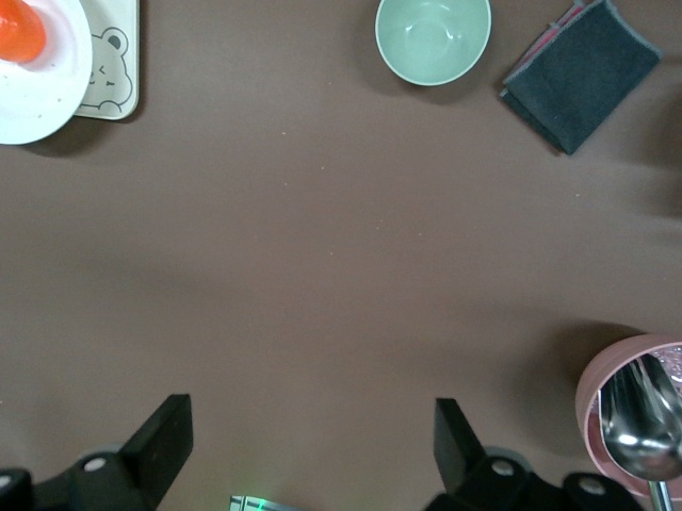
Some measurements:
What depth does the camera see the spot at x=127, y=244 at? I need it in cm. Number only.
57.1
How far into the scene is the spot at x=81, y=152, counting from the camera? I need it in cm. Number only.
55.0
Is a plate in the frame?
Yep
